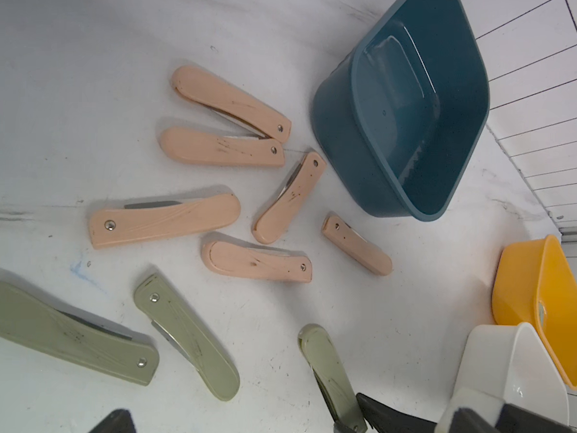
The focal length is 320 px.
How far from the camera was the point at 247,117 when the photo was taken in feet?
0.853

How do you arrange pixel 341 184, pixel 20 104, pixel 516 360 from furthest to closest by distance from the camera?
pixel 516 360 → pixel 341 184 → pixel 20 104

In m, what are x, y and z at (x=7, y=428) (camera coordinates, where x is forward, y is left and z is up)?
(0.159, 0.145, -0.102)

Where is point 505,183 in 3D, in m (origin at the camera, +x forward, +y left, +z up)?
(0.580, -0.377, 0.052)

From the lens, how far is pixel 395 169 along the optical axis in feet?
1.247

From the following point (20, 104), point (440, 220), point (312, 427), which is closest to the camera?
point (20, 104)

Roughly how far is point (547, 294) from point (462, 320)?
0.859 feet

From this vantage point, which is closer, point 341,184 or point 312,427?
point 312,427

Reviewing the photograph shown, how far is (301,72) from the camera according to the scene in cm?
31.1

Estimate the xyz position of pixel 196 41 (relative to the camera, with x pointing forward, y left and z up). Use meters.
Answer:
(0.249, 0.068, 0.120)

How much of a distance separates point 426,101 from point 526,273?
27.7 cm

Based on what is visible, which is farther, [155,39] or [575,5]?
[575,5]

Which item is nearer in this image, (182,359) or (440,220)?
(182,359)

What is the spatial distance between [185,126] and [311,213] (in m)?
0.129

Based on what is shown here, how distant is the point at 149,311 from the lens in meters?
0.200

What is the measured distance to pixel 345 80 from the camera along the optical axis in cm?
26.3

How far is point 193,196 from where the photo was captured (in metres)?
0.234

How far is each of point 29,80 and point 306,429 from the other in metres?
0.303

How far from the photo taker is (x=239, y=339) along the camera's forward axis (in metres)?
0.244

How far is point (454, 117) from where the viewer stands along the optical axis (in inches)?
16.67

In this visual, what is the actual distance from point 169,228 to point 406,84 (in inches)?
13.17

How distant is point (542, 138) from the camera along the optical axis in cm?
58.5

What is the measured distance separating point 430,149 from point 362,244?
0.166m
